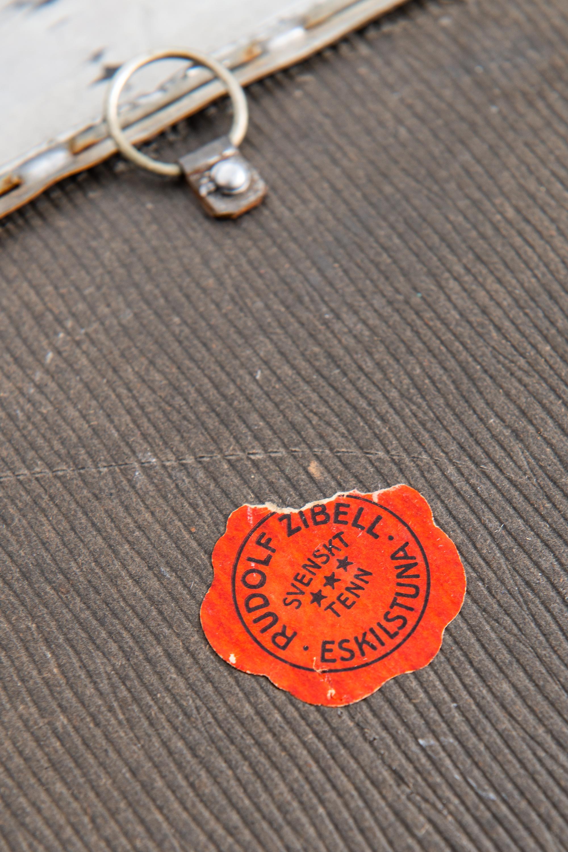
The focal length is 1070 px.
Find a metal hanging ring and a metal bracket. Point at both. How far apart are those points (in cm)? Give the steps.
Metal hanging ring: pixel (171, 55), depth ≈ 16.2 cm
Metal bracket: pixel (223, 179), depth ≈ 16.0 cm
Offset in the image plane ≈ 2.1 cm
Depth offset = 16.2 - 16.0 = 0.2 cm
Distance = sqrt(offset in the image plane^2 + depth offset^2) = sqrt(2.1^2 + 0.2^2) = 2.1 cm
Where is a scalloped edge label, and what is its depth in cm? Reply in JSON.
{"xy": [334, 592], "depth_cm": 13.9}
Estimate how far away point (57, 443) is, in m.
0.149
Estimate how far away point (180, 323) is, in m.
0.157
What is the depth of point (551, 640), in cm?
13.7
